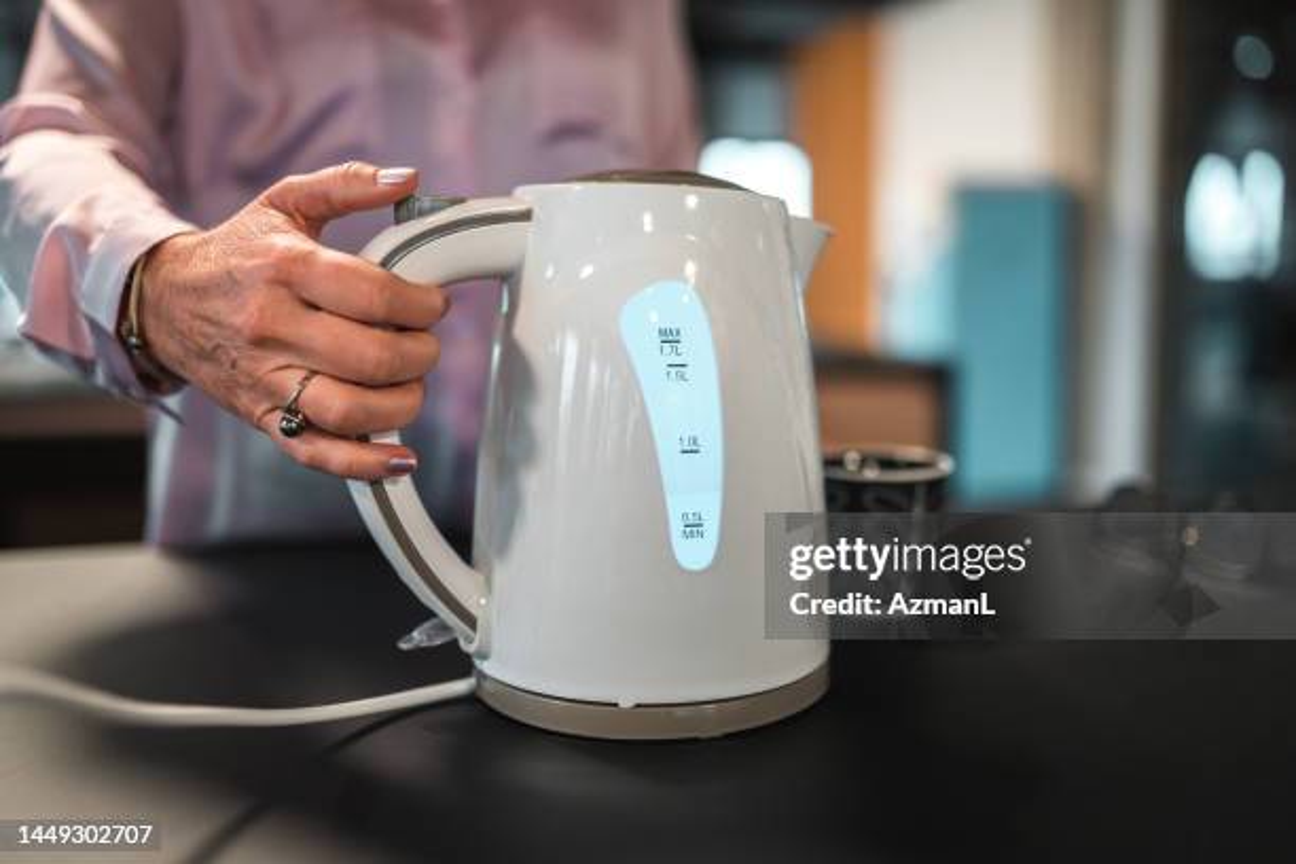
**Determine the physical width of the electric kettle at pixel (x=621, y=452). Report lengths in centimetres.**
19.4

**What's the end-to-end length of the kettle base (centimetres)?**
14.0

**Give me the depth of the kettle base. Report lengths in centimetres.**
59.3

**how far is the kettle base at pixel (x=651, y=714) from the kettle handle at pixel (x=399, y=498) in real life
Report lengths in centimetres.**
13.7

